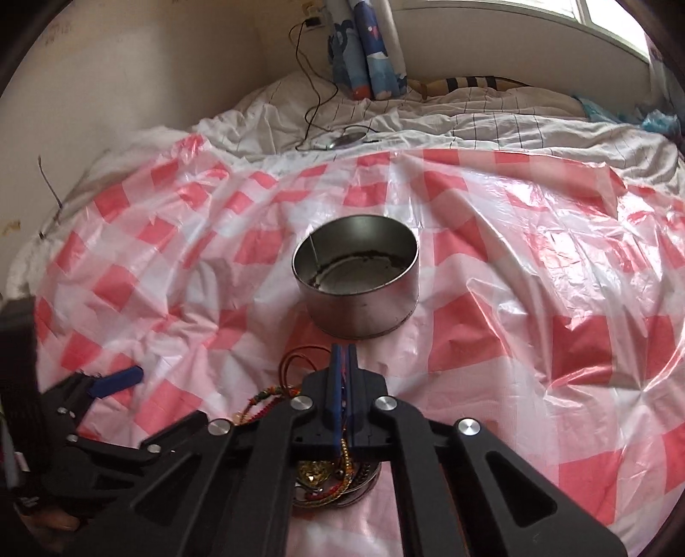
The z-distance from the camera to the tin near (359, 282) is 0.24 meters.
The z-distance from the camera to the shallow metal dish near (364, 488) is 0.12 meters.
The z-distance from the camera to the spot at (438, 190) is 0.29 meters.
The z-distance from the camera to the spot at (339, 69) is 0.70 meters.
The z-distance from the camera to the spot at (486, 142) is 0.45 meters.
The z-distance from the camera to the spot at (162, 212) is 0.34 meters.
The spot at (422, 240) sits 0.26 meters from the camera.
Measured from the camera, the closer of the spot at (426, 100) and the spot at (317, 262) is the spot at (317, 262).
